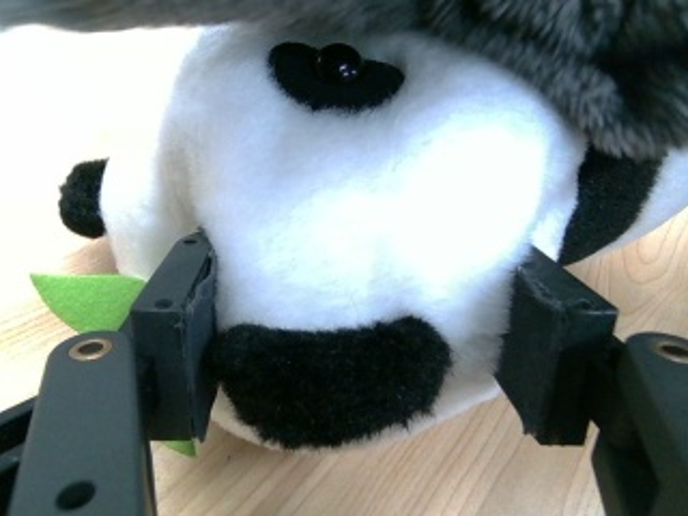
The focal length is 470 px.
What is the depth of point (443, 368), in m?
0.105
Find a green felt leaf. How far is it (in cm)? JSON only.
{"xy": [91, 299], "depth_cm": 12.4}
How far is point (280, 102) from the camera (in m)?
0.101
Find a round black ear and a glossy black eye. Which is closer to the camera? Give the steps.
Round black ear: pixel (80, 211), depth ≈ 15.4 cm
Glossy black eye: pixel (327, 78), depth ≈ 10.1 cm
Depths: 10.1 < 15.4
Closer to the camera: glossy black eye
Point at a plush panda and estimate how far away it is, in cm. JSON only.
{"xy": [375, 160], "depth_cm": 9.6}
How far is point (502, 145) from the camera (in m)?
0.094
